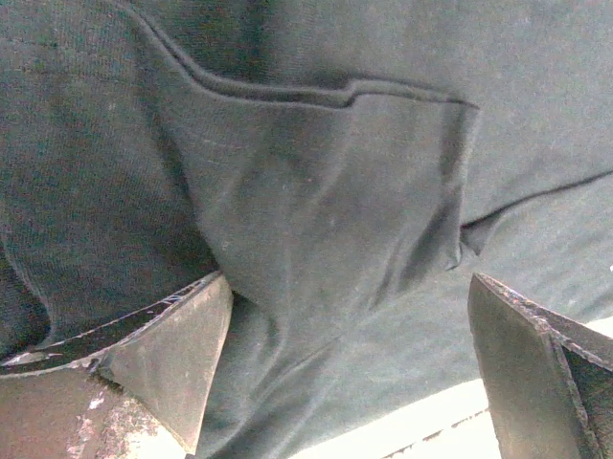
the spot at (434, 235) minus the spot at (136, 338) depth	3 inches.
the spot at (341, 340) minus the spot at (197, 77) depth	3 inches.
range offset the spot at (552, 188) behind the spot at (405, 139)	2 inches.
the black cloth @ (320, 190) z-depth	6 inches.
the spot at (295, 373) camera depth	7 inches.
